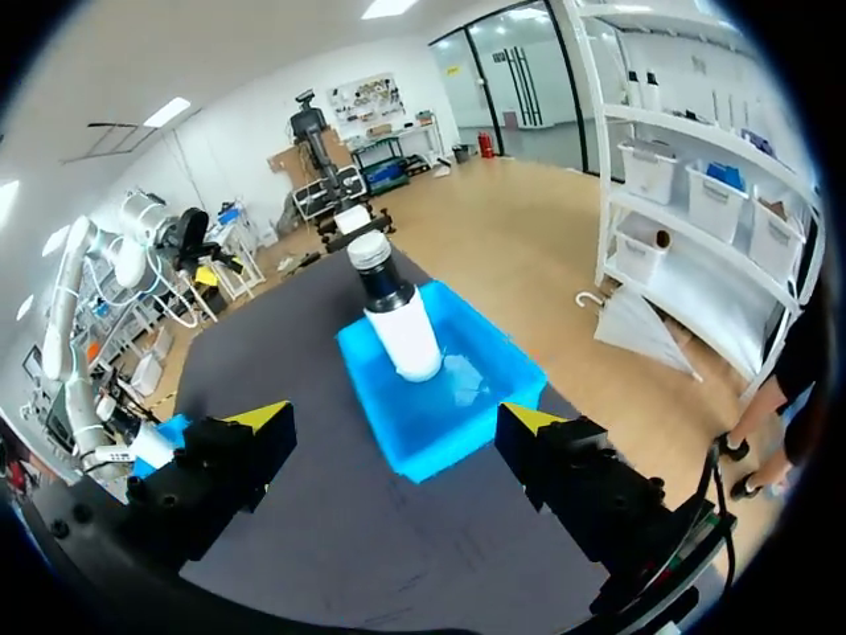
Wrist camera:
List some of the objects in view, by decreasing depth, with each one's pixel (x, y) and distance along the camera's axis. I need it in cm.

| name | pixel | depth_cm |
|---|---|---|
| red fire extinguisher | [485, 142] | 359.8 |
| white pegboard | [369, 102] | 346.5 |
| cardboard box | [295, 160] | 334.2 |
| white umbrella | [627, 320] | 98.8 |
| white storage bin | [639, 254] | 94.5 |
| blue plastic tray | [422, 430] | 31.6 |
| black and white bottle | [394, 307] | 29.8 |

